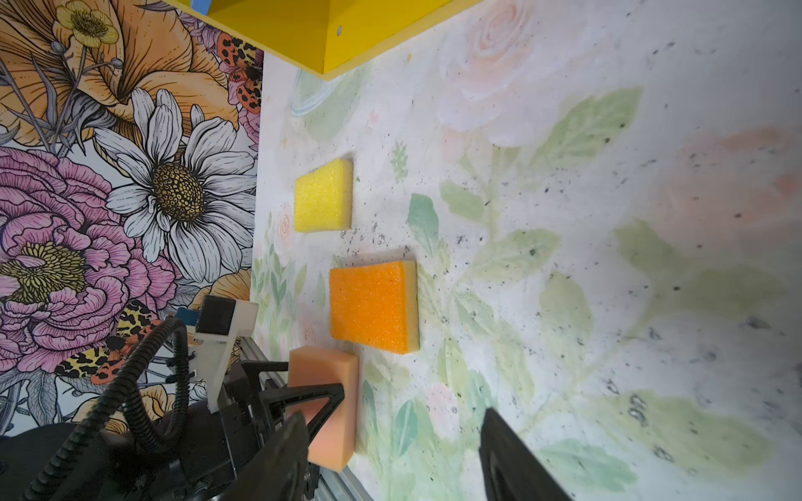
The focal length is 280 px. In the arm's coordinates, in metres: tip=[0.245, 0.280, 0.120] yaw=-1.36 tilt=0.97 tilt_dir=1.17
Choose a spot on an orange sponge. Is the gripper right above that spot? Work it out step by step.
Orange sponge: at (374, 293)
Where the gripper would land: (532, 360)
Gap right in the picture ≈ -0.126 m
Gap up in the picture ≈ 0.031 m
Picture right, in the arm's axes = (cos(yaw), sin(yaw)) = (cos(-1.36), sin(-1.36)) = (0.209, -0.978)
Picture up, in the arm's axes = (-sin(yaw), cos(yaw)) = (0.978, 0.209)
Move = gap right × picture right + gap up × picture up = -0.126 × (0.209, -0.978) + 0.031 × (0.978, 0.209) = (0.004, 0.130) m
New position = tip + move = (0.245, 0.280) + (0.004, 0.130) = (0.249, 0.410) m
Distance to move = √(0.004² + 0.130²) = 0.130 m
Lined up (within 0.02 m)? 0.130 ≥ 0.02, so no
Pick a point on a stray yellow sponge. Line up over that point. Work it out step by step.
Stray yellow sponge: at (324, 188)
Where the gripper would land: (532, 360)
Gap right in the picture ≈ -0.221 m
Gap up in the picture ≈ 0.138 m
Picture right, in the arm's axes = (cos(yaw), sin(yaw)) = (cos(-1.36), sin(-1.36)) = (0.209, -0.978)
Picture up, in the arm's axes = (-sin(yaw), cos(yaw)) = (0.978, 0.209)
Move = gap right × picture right + gap up × picture up = -0.221 × (0.209, -0.978) + 0.138 × (0.978, 0.209) = (0.089, 0.245) m
New position = tip + move = (0.245, 0.280) + (0.089, 0.245) = (0.334, 0.525) m
Distance to move = √(0.089² + 0.245²) = 0.261 m
Lined up to begin with (within 0.02 m)? 0.261 ≥ 0.02, so no
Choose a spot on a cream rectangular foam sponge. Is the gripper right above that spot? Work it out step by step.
Cream rectangular foam sponge: at (318, 366)
Where the gripper would land: (532, 360)
Gap right in the picture ≈ -0.205 m
Gap up in the picture ≈ -0.043 m
Picture right, in the arm's axes = (cos(yaw), sin(yaw)) = (cos(-1.36), sin(-1.36)) = (0.209, -0.978)
Picture up, in the arm's axes = (-sin(yaw), cos(yaw)) = (0.978, 0.209)
Move = gap right × picture right + gap up × picture up = -0.205 × (0.209, -0.978) + (-0.043) × (0.978, 0.209) = (-0.085, 0.192) m
New position = tip + move = (0.245, 0.280) + (-0.085, 0.192) = (0.160, 0.472) m
Distance to move = √((-0.085)² + 0.192²) = 0.210 m
Lined up (within 0.02 m)? 0.210 ≥ 0.02, so no
